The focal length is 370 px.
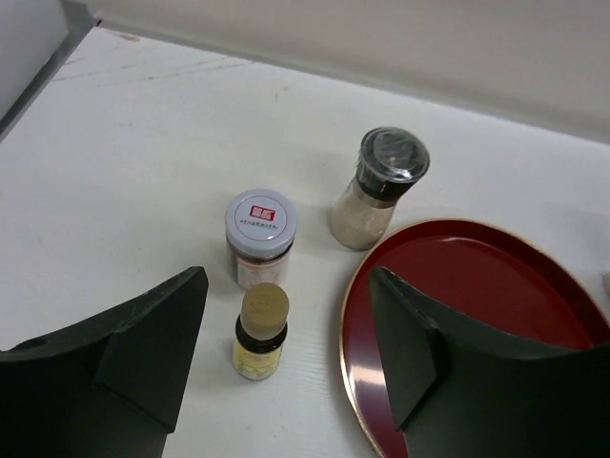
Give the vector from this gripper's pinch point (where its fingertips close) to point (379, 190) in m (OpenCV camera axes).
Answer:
(0.078, -0.056, 0.181)

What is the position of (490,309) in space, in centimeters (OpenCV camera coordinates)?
(21.1, 8.2, 40.4)

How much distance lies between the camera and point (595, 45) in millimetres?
492

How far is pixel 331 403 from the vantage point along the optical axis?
33.9 cm

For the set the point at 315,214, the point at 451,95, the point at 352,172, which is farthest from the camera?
the point at 451,95

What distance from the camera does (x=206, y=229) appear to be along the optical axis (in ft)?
1.340

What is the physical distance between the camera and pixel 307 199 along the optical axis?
1.465 ft

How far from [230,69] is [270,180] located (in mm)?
211

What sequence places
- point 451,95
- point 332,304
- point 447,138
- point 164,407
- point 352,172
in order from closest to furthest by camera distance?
point 164,407 → point 332,304 → point 352,172 → point 447,138 → point 451,95

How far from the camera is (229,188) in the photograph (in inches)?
17.29

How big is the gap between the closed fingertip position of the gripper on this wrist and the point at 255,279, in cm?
20.5

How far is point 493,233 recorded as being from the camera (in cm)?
43.6

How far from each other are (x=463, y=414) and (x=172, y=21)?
2.134 ft

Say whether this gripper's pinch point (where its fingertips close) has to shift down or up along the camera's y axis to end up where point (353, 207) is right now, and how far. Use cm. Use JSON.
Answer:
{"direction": "up", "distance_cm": 4.4}

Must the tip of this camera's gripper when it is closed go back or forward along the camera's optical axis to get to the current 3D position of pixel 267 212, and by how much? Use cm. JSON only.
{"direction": "forward", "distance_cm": 16.8}

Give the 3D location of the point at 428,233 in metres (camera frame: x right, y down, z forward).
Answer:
(0.153, -0.001, 0.434)

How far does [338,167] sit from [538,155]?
1.032ft

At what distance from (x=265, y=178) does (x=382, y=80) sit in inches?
10.85

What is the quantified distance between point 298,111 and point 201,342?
1.098 ft

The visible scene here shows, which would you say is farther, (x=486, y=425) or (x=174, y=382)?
(x=174, y=382)

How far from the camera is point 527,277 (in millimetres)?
432

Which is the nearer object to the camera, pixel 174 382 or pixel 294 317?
pixel 174 382

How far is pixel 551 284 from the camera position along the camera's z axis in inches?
16.88

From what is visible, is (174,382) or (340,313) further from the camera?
(340,313)

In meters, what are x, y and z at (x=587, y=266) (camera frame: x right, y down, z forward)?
(0.360, 0.040, 0.456)

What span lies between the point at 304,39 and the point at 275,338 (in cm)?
47.7

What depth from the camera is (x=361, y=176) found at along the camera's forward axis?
33.7 centimetres
